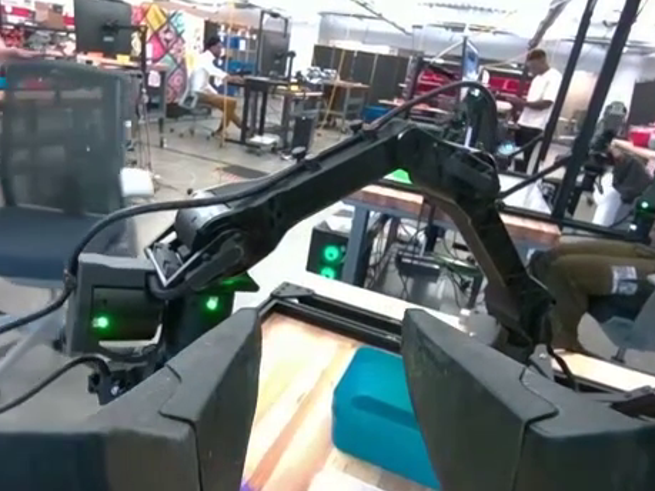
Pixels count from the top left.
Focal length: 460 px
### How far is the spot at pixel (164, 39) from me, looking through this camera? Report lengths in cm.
527.7 cm

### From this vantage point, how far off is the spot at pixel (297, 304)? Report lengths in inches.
30.4 in

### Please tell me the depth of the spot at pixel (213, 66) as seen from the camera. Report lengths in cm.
557.4 cm

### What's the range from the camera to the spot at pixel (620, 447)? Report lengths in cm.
4.7 cm

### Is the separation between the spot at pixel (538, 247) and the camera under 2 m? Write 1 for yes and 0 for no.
1

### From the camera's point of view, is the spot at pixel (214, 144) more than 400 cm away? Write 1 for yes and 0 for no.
1

